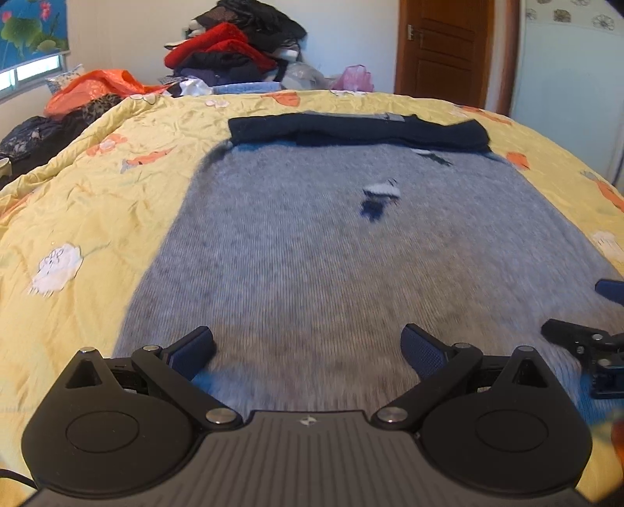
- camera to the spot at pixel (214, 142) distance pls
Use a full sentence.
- The distance from the camera to the spot at pixel (214, 142) is 38.9 cm.
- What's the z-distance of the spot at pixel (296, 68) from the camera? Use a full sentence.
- Relative to the camera, the spot at pixel (296, 68) sits at a depth of 166.1 cm.
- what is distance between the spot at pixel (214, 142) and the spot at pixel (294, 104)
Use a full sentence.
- The actual distance between the spot at pixel (214, 142) and the spot at pixel (294, 104) is close to 27.0 cm.
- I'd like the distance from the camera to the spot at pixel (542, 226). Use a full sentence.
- From the lens, the spot at pixel (542, 226) is about 22.3 cm away.
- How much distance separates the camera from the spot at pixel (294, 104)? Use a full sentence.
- Seen from the camera, the spot at pixel (294, 104) lies at a depth of 57.1 cm.
